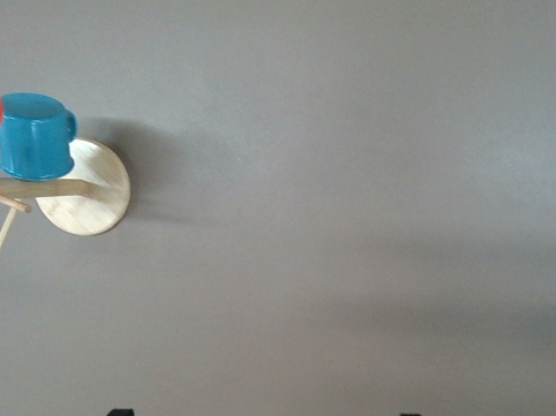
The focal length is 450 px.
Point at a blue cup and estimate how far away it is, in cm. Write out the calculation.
Location: (36, 131)
Edge pixels: (37, 93), (37, 180)
Size in pixels = 180 - 93 = 87 px
True size ≈ 9.1 cm
Depth = focal length * true size / size in pixels = 450 * 9.1 / 87 = 47.1 cm
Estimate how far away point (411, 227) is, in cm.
61.2
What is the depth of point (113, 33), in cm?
57.7
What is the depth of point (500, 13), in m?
0.557
